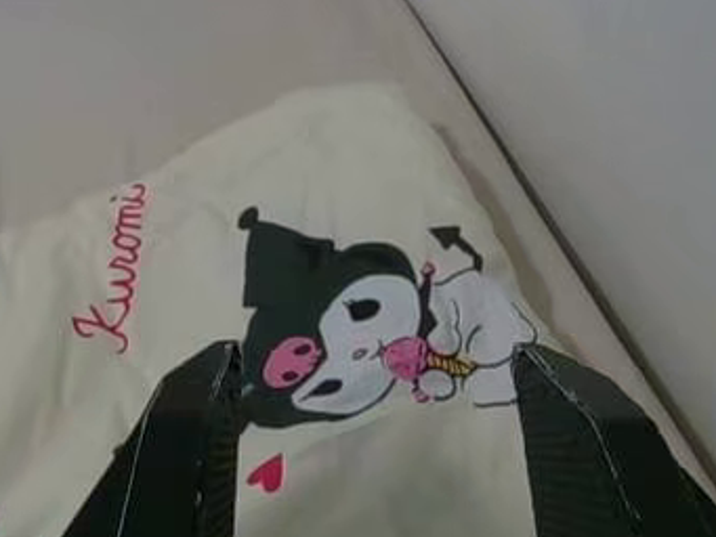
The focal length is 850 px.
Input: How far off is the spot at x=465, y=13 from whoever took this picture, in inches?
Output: 28.3 in from the camera.
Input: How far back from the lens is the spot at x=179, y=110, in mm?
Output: Roughly 821 mm.
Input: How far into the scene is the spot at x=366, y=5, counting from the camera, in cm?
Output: It's roughly 88.5 cm from the lens.
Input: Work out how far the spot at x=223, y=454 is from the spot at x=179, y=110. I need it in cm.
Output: 76.3 cm or so.
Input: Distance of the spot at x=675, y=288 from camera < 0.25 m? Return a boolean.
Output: False
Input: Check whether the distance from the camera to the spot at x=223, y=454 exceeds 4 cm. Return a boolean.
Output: True
